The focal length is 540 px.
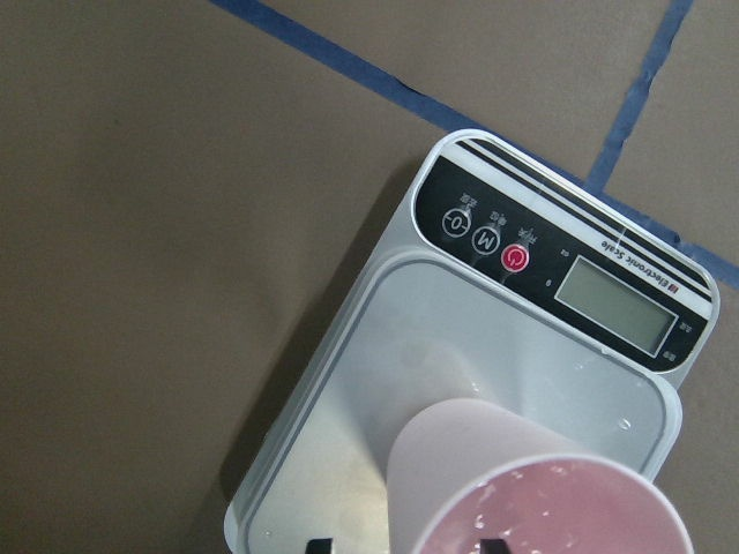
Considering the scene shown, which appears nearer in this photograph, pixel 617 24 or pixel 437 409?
pixel 437 409

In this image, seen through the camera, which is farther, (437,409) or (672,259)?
(672,259)

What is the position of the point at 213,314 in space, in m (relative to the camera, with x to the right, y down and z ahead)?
(-0.068, 0.015, 0.233)

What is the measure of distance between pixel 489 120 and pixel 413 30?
5.1 centimetres

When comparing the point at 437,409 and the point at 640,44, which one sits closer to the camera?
the point at 437,409

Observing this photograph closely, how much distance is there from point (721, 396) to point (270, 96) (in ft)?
0.83

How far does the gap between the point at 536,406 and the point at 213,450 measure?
0.14 metres

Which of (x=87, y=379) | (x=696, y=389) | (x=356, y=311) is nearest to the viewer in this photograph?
(x=356, y=311)

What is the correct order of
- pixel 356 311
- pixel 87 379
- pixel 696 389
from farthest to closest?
pixel 696 389
pixel 87 379
pixel 356 311

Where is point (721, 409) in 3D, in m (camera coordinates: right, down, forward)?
(0.171, 0.063, 0.260)

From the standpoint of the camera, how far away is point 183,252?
23.0cm

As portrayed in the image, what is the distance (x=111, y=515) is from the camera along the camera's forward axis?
0.771 feet

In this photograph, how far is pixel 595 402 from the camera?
8.76 inches

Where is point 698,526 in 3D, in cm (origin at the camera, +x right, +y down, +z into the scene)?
(16.2, 12.2, 26.4)

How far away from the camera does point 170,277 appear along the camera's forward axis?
230mm

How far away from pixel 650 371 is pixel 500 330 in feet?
0.22

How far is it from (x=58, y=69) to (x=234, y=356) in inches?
5.46

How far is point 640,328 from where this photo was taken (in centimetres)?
23.3

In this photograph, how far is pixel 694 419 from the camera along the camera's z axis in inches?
10.21

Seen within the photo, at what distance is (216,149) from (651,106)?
0.644 ft

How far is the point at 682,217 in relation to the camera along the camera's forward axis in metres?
0.25

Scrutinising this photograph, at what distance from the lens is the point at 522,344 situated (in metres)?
0.22

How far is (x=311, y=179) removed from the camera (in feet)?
0.76
